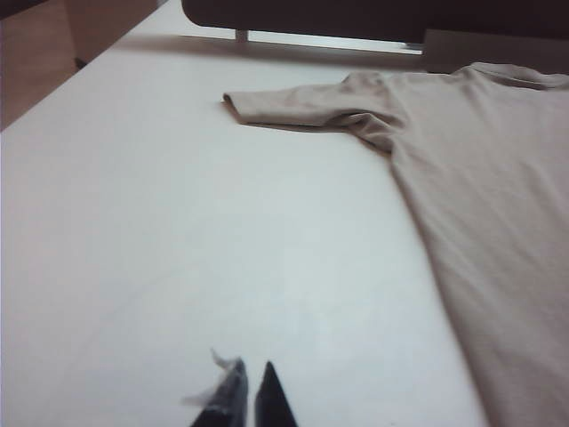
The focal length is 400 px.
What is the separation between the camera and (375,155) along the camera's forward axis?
0.434m

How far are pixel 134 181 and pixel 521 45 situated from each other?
666 millimetres

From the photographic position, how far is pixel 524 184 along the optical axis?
395 mm

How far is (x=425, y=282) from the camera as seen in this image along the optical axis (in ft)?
0.950

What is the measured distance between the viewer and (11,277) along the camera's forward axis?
270 millimetres

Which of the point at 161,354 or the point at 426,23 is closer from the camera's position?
the point at 161,354

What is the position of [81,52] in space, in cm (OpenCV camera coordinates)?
(-113.3, -87.4, 218.1)

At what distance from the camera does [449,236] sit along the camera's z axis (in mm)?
331

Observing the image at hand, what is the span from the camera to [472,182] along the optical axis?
1.296 ft

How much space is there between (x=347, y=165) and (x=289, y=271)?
0.534 feet

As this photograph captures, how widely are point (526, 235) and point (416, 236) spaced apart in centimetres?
9.4

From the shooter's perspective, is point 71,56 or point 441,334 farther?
point 71,56

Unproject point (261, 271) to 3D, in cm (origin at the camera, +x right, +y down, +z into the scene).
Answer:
(-2.2, 4.1, 28.8)

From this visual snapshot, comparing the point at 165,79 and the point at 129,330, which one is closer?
the point at 129,330

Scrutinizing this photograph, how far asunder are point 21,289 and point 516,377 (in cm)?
31.0

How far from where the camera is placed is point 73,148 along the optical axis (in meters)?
0.407

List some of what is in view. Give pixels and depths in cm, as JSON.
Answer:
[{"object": "white table", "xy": [179, 223], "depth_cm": 32.5}]

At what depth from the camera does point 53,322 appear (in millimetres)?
245
